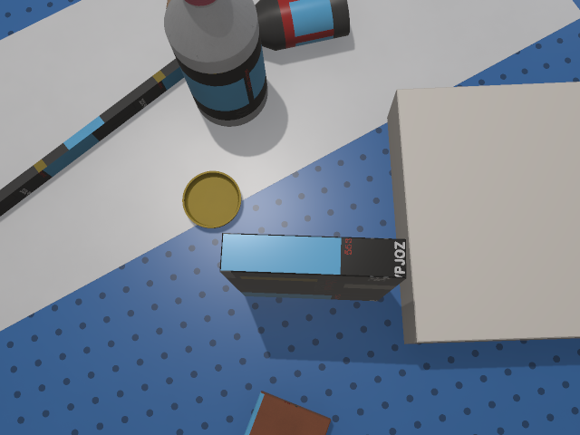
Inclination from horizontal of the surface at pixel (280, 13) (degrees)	15°
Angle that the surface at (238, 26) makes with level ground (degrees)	58°
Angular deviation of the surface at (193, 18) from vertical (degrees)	32°
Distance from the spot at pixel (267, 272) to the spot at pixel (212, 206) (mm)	178 mm
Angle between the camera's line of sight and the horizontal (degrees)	76°
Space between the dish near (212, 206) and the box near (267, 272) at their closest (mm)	41 mm
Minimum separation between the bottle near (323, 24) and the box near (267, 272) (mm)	199 mm
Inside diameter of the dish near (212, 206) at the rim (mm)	49 mm
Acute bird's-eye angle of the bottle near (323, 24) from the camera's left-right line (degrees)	12°
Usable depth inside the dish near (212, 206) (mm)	7 mm
